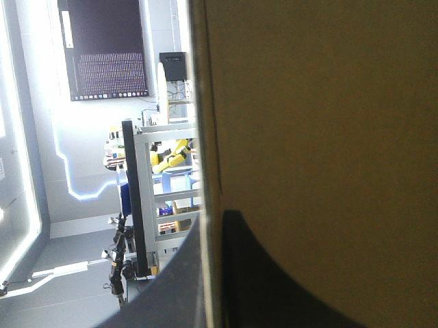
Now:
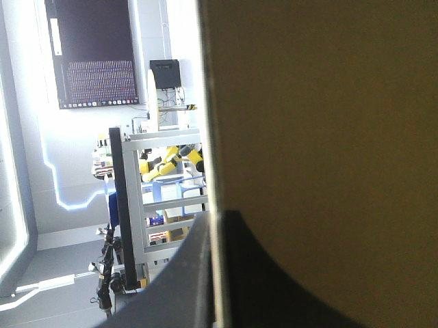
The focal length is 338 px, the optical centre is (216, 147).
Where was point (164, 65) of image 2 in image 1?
[174, 57]
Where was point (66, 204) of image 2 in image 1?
[78, 194]
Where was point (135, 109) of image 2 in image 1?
[145, 101]
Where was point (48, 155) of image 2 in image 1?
[60, 146]
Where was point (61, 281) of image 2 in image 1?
[75, 267]
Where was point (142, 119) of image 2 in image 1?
[152, 111]
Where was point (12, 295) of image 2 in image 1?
[29, 280]
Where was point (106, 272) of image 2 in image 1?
[118, 259]
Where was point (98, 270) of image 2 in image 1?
[110, 257]
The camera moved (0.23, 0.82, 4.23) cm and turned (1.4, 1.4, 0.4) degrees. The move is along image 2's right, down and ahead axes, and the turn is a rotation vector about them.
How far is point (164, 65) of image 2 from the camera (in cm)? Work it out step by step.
Same point in image 1: (174, 57)
Lens distortion: small
Without the rotation = (174, 57) rotated by (-1.4, -1.4, -0.4) degrees = (165, 66)
Parallax in x = 165 - 164 = 1 px, too small to triangulate
Depth by eye ≈ 458.7 cm
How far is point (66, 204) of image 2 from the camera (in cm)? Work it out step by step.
Same point in image 1: (78, 194)
Lens distortion: small
Without the rotation = (78, 194) rotated by (-1.4, -1.4, -0.4) degrees = (68, 204)
Parallax in x = 68 - 66 = 2 px, too small to triangulate
Depth by eye ≈ 487.3 cm
